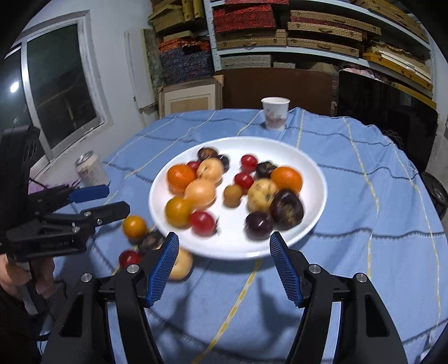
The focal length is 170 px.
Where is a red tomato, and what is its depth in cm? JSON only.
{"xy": [202, 223], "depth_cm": 19.6}
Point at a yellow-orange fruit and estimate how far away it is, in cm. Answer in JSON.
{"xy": [178, 211], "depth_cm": 19.8}
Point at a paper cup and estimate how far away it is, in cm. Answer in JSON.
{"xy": [275, 113], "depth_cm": 39.4}
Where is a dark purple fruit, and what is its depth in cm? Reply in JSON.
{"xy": [150, 240], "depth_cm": 19.3}
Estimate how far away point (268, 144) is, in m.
0.315
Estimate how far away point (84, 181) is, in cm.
28.8
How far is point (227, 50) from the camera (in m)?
0.996
